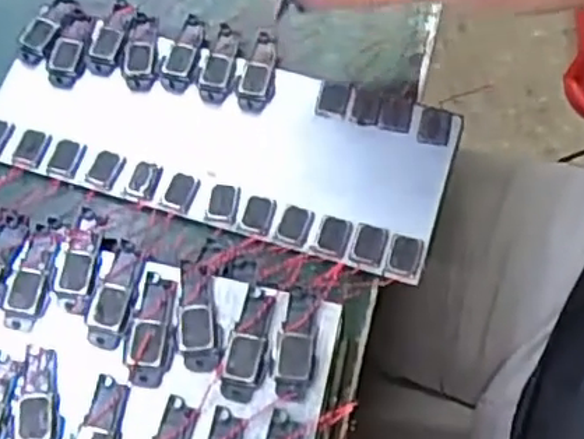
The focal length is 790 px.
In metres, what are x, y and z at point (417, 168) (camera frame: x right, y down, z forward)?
(0.053, -0.022, 0.335)

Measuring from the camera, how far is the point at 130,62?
0.352 metres

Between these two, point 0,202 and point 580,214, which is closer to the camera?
point 0,202

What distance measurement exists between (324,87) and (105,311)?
13.8cm

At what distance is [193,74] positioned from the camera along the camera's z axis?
1.160ft

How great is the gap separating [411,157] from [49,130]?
15.8 centimetres

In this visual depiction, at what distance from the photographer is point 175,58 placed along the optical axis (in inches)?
13.91

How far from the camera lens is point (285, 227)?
325 mm

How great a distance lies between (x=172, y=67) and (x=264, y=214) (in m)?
0.082

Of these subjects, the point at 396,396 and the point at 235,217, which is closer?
the point at 235,217

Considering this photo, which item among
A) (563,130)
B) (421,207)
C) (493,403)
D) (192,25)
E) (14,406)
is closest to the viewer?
(14,406)

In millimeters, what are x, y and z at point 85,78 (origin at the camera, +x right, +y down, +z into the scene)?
(-93, -63, 354)

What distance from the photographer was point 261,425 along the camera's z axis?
0.268 meters

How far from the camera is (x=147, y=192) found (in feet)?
1.089

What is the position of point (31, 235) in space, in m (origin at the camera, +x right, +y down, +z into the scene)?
(-0.097, 0.006, 0.294)

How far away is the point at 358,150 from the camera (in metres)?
0.339

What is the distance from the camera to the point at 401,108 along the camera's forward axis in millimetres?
344

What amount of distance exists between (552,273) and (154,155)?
0.230 meters

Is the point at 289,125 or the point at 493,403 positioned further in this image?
the point at 493,403

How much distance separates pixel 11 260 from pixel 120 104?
0.094 meters

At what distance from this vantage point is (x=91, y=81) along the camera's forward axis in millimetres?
354

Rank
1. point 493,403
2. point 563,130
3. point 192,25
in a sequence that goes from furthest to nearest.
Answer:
point 563,130, point 493,403, point 192,25

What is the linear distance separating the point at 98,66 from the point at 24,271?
0.112 meters
